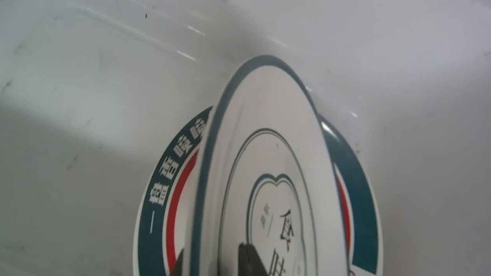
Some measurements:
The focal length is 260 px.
Which way across the photo must the teal-rimmed white plate near (272,131) be dragged so that it reaches the teal-banded round plate near (163,204)? Answer right or left. Left
Which direction in the image, down or up, should the teal-rimmed white plate near (272,131) be moved toward the teal-banded round plate near (163,204)? Down
